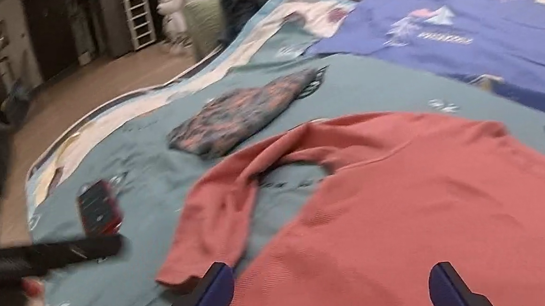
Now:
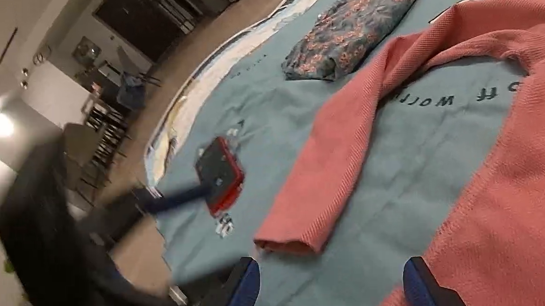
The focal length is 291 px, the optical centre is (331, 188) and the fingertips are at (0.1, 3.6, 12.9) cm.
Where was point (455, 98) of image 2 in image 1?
[286, 184]
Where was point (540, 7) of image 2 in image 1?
[357, 134]
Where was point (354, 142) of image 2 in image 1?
[220, 208]
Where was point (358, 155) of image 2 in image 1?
[222, 217]
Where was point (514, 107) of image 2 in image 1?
[317, 191]
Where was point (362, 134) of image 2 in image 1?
[225, 203]
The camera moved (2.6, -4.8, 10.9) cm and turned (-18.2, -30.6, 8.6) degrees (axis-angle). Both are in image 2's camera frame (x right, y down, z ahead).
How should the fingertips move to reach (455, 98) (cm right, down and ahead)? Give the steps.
In image 1: (286, 184)
Lens distortion: too large to triangulate
Depth by eye ≈ 16.6 cm
Right of the camera ≈ 7.8 cm
Down from the camera ≈ -5.7 cm
From the fingertips = (right, down, depth) - fingertips = (7.8, -5.7, 16.6) - (0.1, 3.6, 12.9) = (7.7, -9.3, 3.7) cm
Between the fingers? no
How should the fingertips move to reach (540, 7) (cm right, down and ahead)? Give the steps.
In image 1: (357, 134)
Lens distortion: too large to triangulate
Depth by eye ≈ 13.2 cm
Right of the camera ≈ 14.5 cm
Down from the camera ≈ -12.5 cm
From the fingertips = (right, down, depth) - fingertips = (14.5, -12.5, 13.2) - (0.1, 3.6, 12.9) = (14.4, -16.1, 0.3) cm
Between the fingers? no
